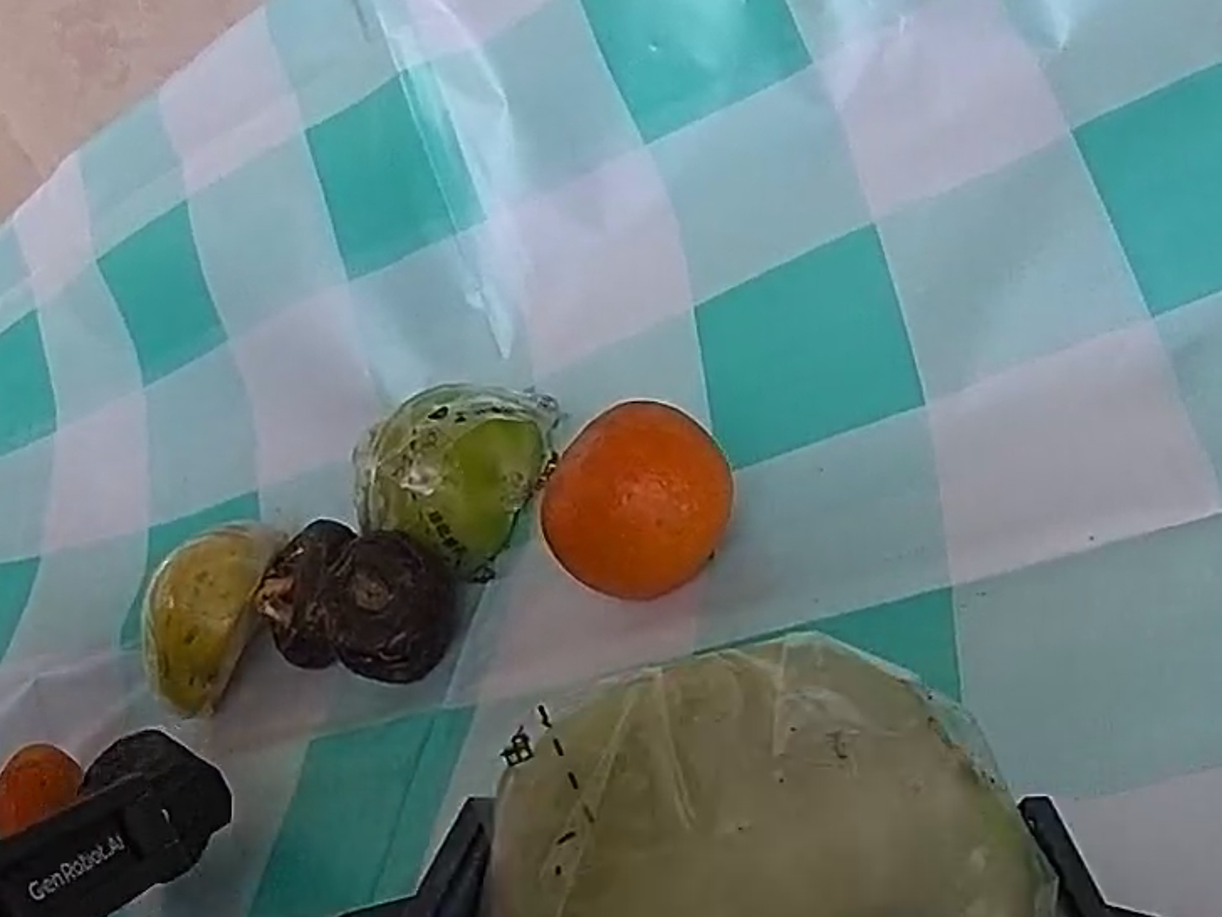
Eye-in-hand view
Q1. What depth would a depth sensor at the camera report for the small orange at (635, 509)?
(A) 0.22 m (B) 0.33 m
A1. (A)

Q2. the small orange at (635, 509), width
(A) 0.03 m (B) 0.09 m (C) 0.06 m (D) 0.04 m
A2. (D)

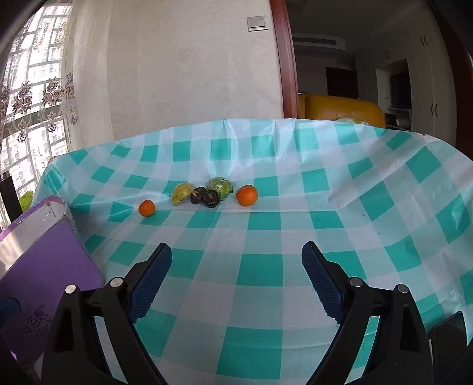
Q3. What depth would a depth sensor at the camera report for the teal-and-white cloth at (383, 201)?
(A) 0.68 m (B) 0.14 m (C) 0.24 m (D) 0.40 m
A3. (C)

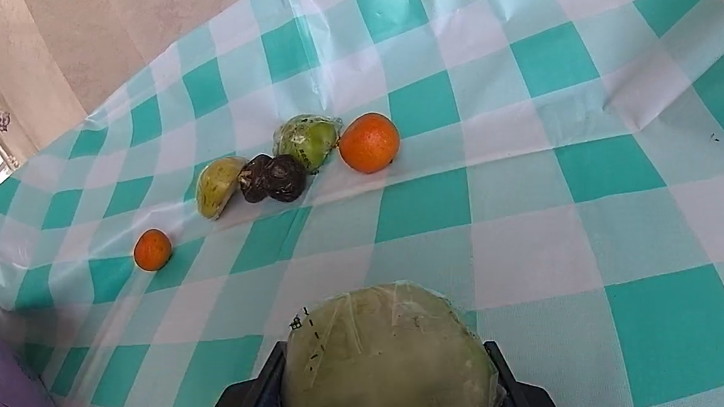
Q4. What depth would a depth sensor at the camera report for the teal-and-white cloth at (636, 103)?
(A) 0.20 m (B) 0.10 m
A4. (A)

